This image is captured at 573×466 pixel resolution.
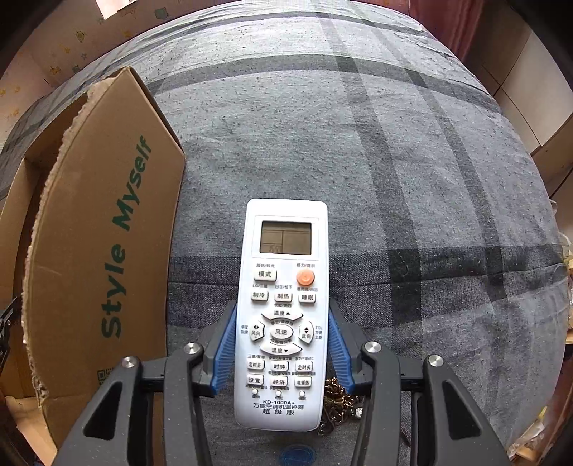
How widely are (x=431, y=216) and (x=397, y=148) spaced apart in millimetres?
74

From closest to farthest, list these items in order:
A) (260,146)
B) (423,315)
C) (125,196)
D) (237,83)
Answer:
(125,196) < (423,315) < (260,146) < (237,83)

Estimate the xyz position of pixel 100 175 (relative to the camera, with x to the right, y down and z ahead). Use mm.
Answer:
(-96, -39, 81)

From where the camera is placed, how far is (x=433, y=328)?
130 millimetres

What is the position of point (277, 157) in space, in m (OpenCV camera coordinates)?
(-0.005, -0.078, 0.178)

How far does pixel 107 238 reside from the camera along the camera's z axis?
9.1 cm

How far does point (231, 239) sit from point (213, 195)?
42mm

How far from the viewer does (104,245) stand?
0.087m

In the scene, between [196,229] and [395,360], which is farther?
[196,229]

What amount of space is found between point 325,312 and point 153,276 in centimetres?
11.5

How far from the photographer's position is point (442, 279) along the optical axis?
5.50 inches

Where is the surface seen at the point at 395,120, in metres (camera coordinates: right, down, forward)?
(0.121, -0.137, 0.185)

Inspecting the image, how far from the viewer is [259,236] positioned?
0.380 ft

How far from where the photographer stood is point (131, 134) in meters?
0.101

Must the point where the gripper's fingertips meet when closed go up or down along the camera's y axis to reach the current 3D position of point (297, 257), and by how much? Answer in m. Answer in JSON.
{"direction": "up", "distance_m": 0.032}

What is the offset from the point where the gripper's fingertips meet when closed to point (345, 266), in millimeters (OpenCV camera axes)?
(43, -24, 20)

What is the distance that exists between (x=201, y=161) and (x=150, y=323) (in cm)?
14.3

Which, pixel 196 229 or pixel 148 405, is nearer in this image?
pixel 148 405

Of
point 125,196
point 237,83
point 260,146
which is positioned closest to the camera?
point 125,196

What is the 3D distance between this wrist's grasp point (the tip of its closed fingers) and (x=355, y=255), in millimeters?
63

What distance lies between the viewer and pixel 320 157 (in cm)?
17.5

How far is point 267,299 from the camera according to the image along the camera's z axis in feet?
0.348

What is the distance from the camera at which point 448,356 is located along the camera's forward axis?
0.122 m

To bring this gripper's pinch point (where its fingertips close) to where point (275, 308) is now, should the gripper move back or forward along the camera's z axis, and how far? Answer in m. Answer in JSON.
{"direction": "back", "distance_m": 0.024}

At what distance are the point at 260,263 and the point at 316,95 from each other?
20.5cm

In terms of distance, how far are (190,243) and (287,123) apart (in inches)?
5.57

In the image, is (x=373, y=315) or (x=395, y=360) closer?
(x=395, y=360)
